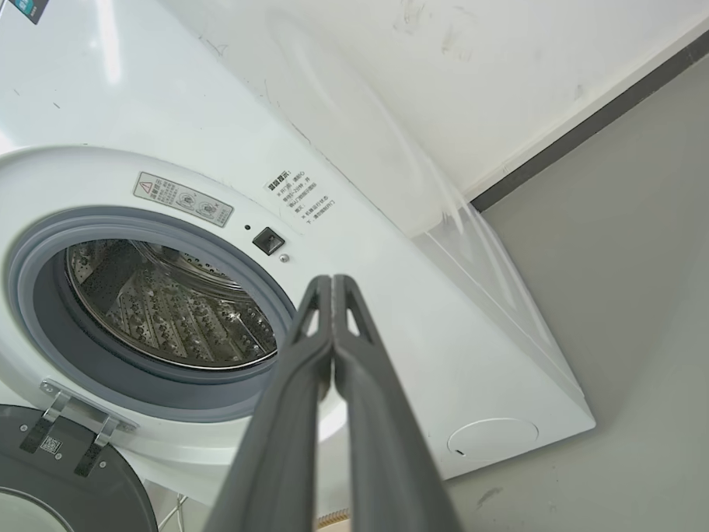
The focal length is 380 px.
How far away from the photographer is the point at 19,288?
383mm

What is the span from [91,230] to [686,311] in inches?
28.25

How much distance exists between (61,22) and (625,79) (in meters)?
0.943

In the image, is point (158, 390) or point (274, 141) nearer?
point (274, 141)

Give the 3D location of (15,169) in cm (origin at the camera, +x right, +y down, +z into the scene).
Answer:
(-28.9, -8.2, 30.0)

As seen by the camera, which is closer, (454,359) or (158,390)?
(454,359)

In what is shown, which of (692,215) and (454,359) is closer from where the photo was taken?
(454,359)

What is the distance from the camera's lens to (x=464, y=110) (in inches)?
33.26

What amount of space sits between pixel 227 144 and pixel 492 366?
1.129ft

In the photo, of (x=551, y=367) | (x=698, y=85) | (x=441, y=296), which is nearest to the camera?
(x=441, y=296)

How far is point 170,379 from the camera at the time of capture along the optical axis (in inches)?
22.49

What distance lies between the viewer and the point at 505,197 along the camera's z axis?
95.0cm

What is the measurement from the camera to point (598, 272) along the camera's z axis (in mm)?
657

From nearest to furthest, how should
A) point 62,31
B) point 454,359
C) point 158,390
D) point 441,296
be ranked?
1. point 62,31
2. point 441,296
3. point 454,359
4. point 158,390

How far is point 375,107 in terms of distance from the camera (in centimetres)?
63.7

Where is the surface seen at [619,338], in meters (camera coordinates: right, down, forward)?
(0.377, 0.104, 0.566)

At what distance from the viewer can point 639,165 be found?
2.380 ft

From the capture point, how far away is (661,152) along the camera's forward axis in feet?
2.317

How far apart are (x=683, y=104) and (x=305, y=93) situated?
77.6 centimetres

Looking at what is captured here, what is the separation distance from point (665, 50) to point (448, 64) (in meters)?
0.407

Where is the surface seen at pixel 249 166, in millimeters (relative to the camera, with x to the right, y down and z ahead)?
(-79, -75, 284)

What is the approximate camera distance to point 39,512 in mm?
435
